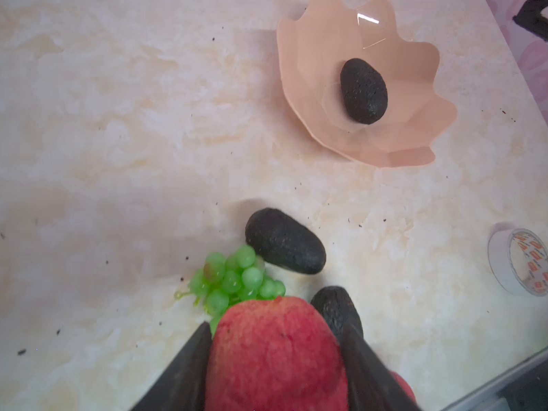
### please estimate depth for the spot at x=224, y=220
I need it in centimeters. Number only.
26.4

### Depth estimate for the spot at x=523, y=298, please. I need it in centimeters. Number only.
34.4

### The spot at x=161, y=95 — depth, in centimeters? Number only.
28.2

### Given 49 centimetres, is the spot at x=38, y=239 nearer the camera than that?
Yes.

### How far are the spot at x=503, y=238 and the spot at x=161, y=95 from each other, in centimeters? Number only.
51.1

